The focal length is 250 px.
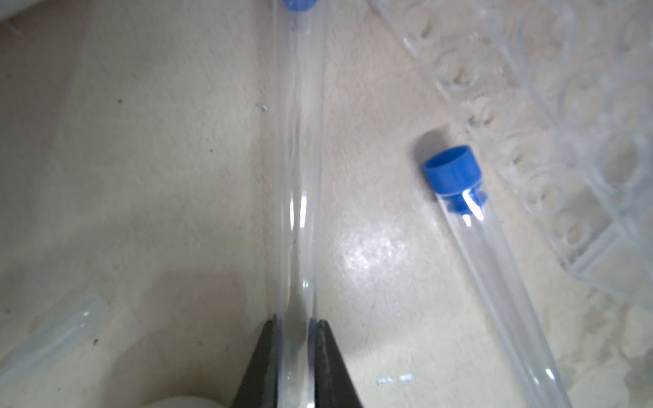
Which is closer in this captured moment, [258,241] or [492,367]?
[258,241]

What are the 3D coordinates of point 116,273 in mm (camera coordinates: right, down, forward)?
(-76, 24, 84)

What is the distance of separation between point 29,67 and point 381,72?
0.11 metres

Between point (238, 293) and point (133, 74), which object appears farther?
point (238, 293)

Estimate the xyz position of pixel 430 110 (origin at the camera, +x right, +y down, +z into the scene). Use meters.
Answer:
(0.037, -0.032, 0.095)

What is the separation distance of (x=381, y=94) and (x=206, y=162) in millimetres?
65

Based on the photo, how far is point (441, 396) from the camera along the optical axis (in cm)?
12.1

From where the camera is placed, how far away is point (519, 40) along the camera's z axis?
0.315 ft

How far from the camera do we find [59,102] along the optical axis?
0.232 feet

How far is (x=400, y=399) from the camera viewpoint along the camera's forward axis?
0.12 meters

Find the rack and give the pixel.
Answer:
[577,130]

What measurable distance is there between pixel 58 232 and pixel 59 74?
0.05 metres

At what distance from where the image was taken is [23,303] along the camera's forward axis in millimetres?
80

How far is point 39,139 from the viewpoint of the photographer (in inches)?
2.81

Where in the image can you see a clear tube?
(299, 170)

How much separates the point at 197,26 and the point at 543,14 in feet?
0.39

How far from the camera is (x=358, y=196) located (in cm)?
9.6

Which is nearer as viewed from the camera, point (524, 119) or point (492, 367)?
point (524, 119)

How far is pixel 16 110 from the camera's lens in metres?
0.07

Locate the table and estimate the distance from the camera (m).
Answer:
(109, 170), 0.077 m
